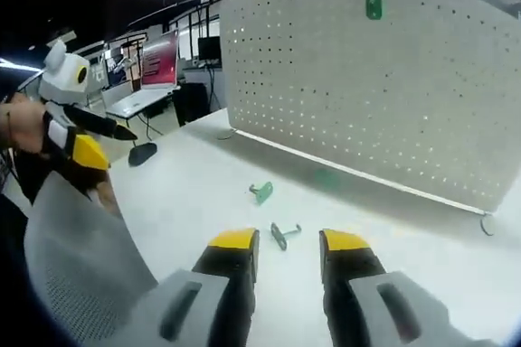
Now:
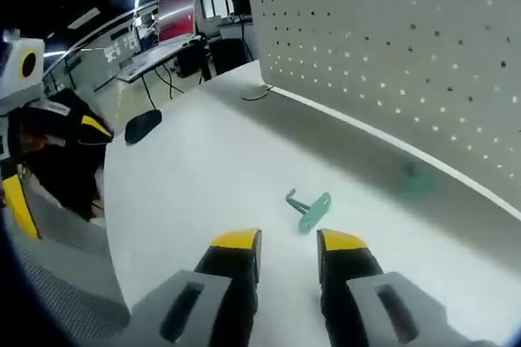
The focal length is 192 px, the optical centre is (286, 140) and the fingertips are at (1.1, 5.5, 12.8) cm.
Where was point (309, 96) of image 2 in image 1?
[268, 137]
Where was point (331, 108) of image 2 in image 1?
[286, 146]
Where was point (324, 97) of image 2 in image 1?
[277, 136]
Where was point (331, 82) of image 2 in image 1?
[287, 127]
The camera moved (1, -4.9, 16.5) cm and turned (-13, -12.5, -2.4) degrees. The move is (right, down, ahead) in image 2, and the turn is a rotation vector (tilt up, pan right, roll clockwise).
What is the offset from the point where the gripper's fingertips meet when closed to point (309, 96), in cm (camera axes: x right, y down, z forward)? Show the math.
Same point in image 1: (268, 137)
Lens distortion: small
Without the rotation = (268, 137) rotated by (13, 12.5, 2.4) degrees = (311, 92)
Shift in y = 92 - 96 = -4 px, too small to triangulate
Depth by eye ≈ 30.3 cm
Right of the camera ≈ 3.7 cm
Down from the camera ≈ -7.2 cm
Offset = (right, down, depth) - fingertips = (3.7, -7.2, 30.3) - (1.1, 5.5, 12.8) = (2.6, -12.7, 17.5) cm
Would closing now pinch that exact spot? no
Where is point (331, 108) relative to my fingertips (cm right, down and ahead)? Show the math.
Same point in image 1: (286, 146)
Lens distortion: small
Without the rotation = (286, 146) rotated by (13, 12.5, 2.4) degrees = (330, 102)
Shift in y = 102 - 108 = -6 px, too small to triangulate
Depth by eye ≈ 28.3 cm
Right of the camera ≈ 6.8 cm
Down from the camera ≈ -4.9 cm
Offset = (right, down, depth) - fingertips = (6.8, -4.9, 28.3) - (1.1, 5.5, 12.8) = (5.7, -10.4, 15.5) cm
Would closing now pinch that exact spot? no
